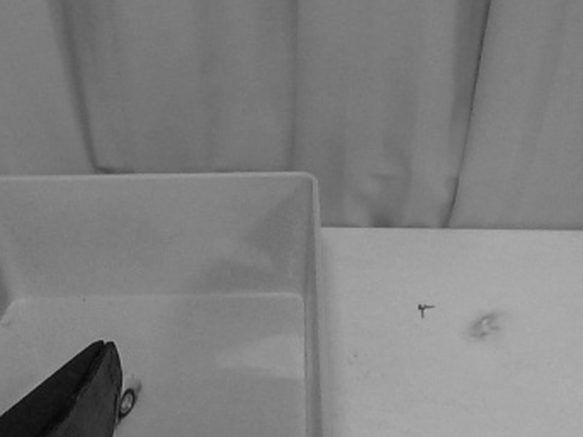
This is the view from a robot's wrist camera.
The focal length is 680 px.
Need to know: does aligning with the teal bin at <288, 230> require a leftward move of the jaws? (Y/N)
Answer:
Y
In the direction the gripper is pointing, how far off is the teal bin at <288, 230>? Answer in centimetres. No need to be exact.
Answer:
33 centimeters
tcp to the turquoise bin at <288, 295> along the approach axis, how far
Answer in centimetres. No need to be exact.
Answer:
33 centimeters
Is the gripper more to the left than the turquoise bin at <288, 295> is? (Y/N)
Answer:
N
